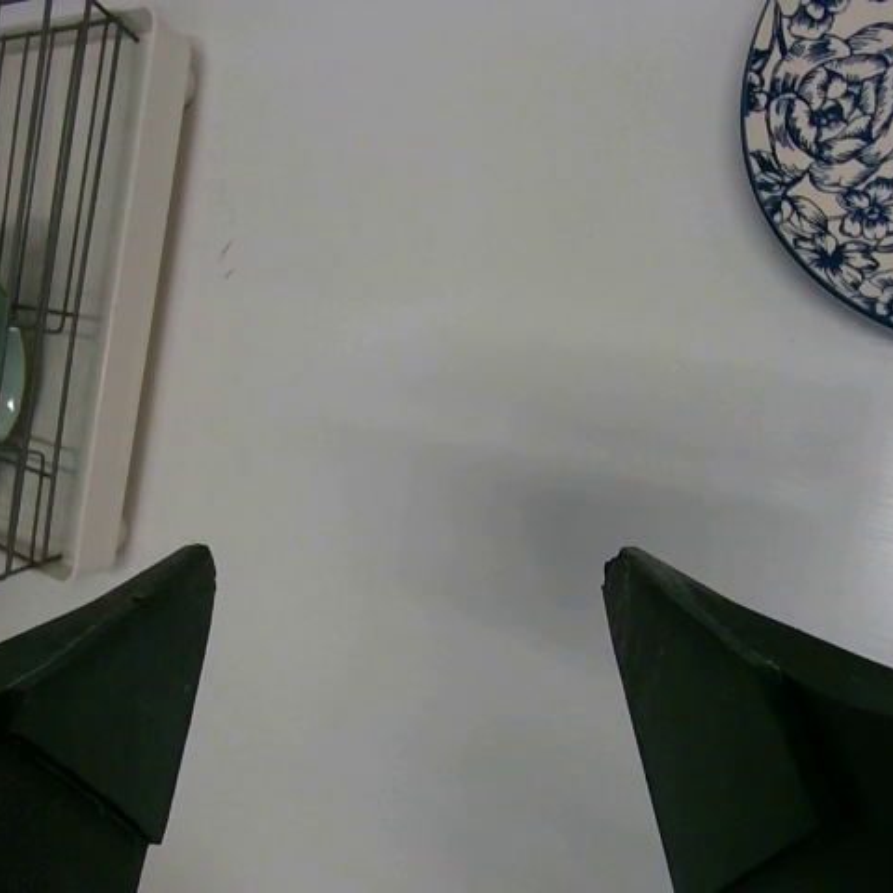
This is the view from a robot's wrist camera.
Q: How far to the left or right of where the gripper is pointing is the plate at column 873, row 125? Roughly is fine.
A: right 19 cm
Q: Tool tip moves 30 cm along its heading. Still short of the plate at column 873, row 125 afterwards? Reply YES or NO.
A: NO
